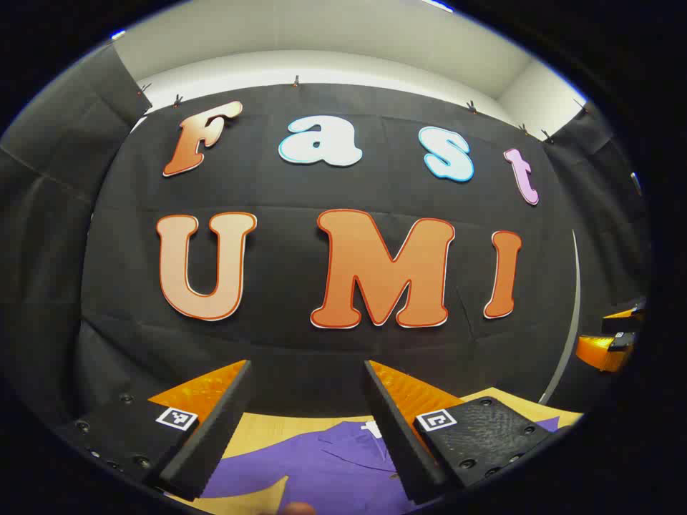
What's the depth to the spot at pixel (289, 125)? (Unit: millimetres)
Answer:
About 599 millimetres from the camera.
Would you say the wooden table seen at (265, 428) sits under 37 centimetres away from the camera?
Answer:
No
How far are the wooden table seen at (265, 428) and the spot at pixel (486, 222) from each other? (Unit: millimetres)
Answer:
The distance is about 996 millimetres.
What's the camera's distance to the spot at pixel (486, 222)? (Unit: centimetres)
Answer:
It's roughly 62.5 centimetres from the lens.
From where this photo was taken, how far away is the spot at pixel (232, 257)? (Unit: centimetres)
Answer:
Close to 51.8 centimetres.
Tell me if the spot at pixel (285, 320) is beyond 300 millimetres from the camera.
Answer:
Yes
